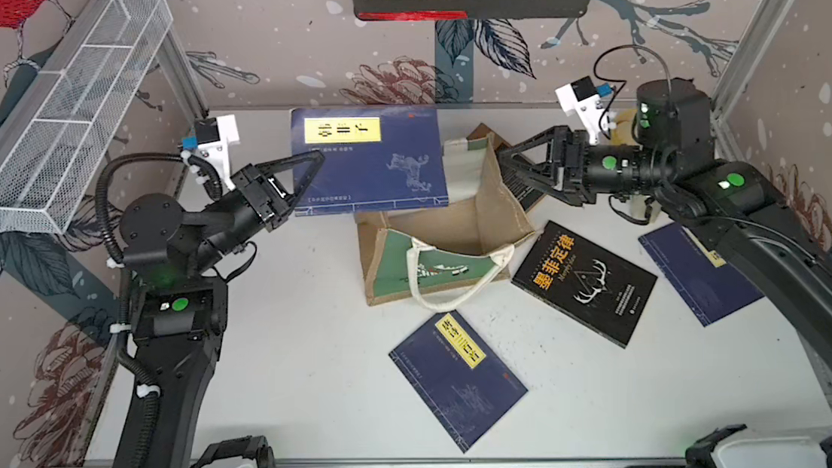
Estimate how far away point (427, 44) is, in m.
1.159
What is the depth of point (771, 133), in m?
1.101
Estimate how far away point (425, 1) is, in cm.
89.4
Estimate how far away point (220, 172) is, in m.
0.600
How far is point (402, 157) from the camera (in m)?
0.681
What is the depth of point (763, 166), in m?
1.120
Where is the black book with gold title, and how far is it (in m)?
(601, 289), 0.935 m
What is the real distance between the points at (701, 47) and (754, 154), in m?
0.253
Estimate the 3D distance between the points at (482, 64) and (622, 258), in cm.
50.2
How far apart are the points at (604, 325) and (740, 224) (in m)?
0.457
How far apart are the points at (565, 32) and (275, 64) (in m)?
0.625
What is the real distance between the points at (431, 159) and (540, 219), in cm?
42.9
